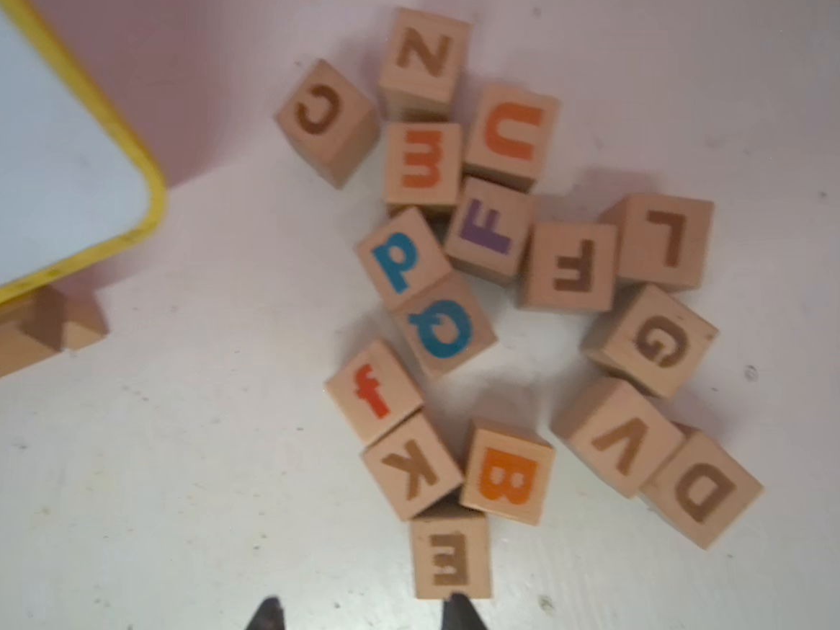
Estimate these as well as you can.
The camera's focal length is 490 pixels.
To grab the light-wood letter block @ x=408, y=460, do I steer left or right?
right
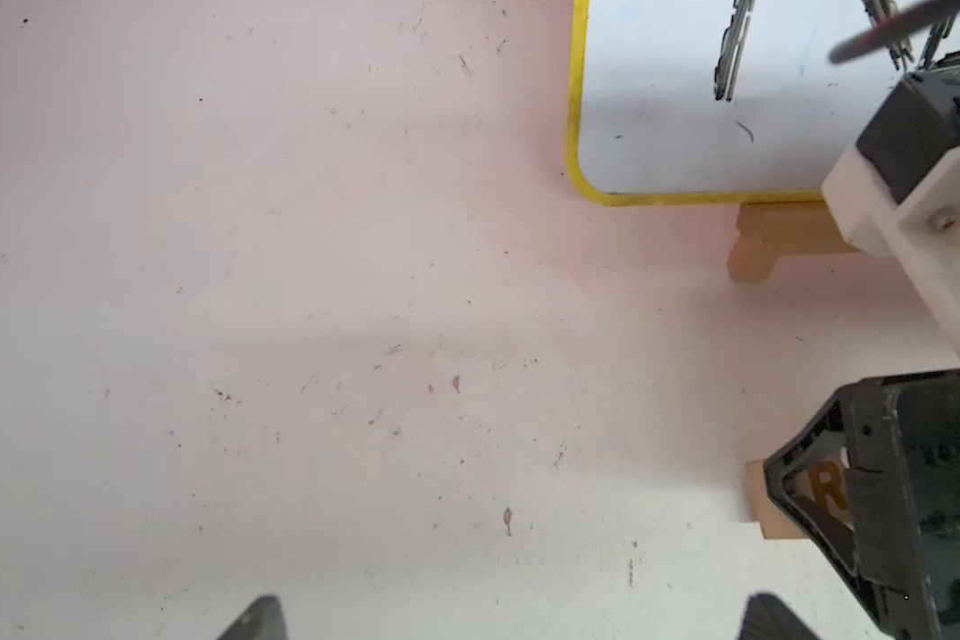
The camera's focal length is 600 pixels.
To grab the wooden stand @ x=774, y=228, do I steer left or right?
right
